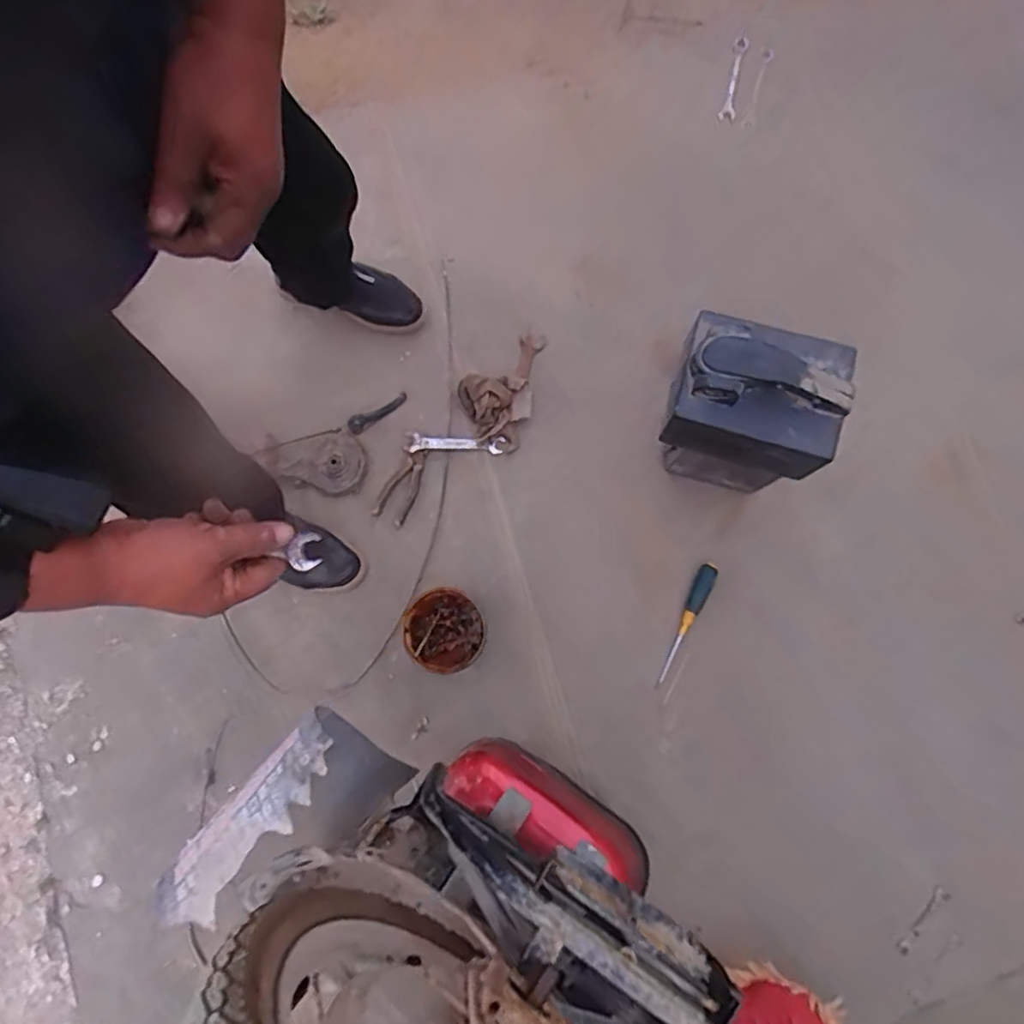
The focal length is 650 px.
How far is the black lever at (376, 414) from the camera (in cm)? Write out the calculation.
Edges: (348, 430), (405, 392)
Actual size across the view: about 12.3 cm
Size in the image = sqrt((405 - 348)^2 + (430 - 392)^2) = 69 px
Depth = focal length * actual size / size in the image = 650 * 12.3 / 69 = 115.9 cm
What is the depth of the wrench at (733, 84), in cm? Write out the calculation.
Edges: (742, 34), (725, 121)
Actual size across the view: about 18.5 cm
Size in the image = sqrt((742 - 725)^2 + (121 - 34)^2) = 89 px
Depth = focal length * actual size / size in the image = 650 * 18.5 / 89 = 135.1 cm
